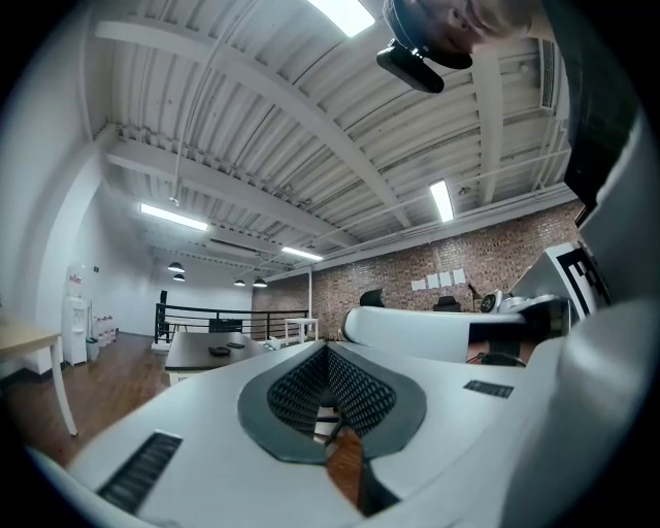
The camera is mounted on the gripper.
Operator: How far away does the spot at (325, 326) sit from the point where this was shot?
Robot: Approx. 4.85m
Operator: distance camera the spot at (370, 257)
Robot: Approx. 4.25m
Operator: If I'm looking through this camera, how far away is the spot at (391, 206)?
Robot: Approx. 2.53m
Operator: Let me know whether the spot at (421, 194) is farther from the camera than 5m.
Robot: No
Operator: Which sits closer to the camera, the spot at (450, 212) or the spot at (446, 227), in this frame?
Robot: The spot at (450, 212)
Operator: How far back from the lens is the spot at (345, 191)?
Robot: Approx. 2.61m
